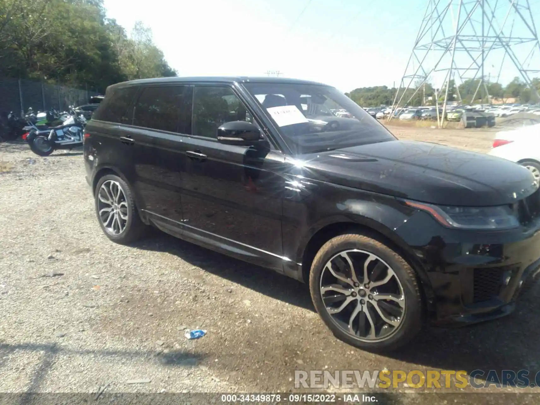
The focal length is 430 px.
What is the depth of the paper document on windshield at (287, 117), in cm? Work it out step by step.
Edges: (266, 109), (308, 121)
Real size ≈ 36.9 cm
Size in the image = √((308 - 266)² + (121 - 109)²) = 44 px
Distance from the camera = focal length · real size / size in the image = 430 · 36.9 / 44 = 360.6 cm
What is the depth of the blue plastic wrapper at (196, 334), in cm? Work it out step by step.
Edges: (184, 335), (206, 333)
Real size ≈ 15.8 cm
Size in the image = √((206 - 184)² + (335 - 333)²) = 22 px
Distance from the camera = focal length · real size / size in the image = 430 · 15.8 / 22 = 308.8 cm
